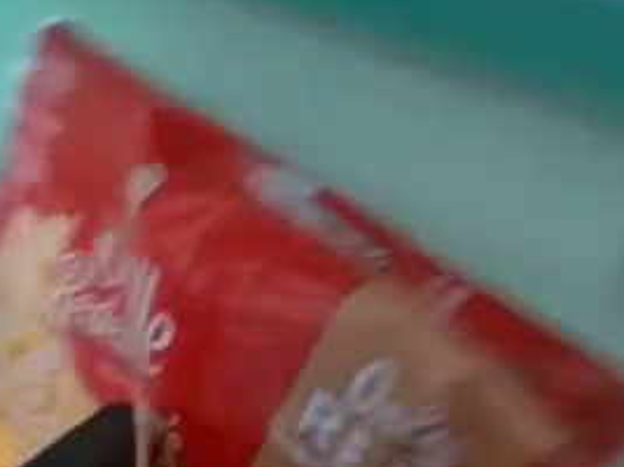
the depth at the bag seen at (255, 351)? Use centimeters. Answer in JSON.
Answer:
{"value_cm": 13.6}
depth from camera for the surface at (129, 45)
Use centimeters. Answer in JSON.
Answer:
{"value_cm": 21.6}
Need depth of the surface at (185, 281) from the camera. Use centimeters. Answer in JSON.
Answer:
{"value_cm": 14.7}
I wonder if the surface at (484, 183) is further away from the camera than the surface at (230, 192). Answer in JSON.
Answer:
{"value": true}
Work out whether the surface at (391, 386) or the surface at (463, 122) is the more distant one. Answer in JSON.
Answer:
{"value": "surface at (463, 122)"}
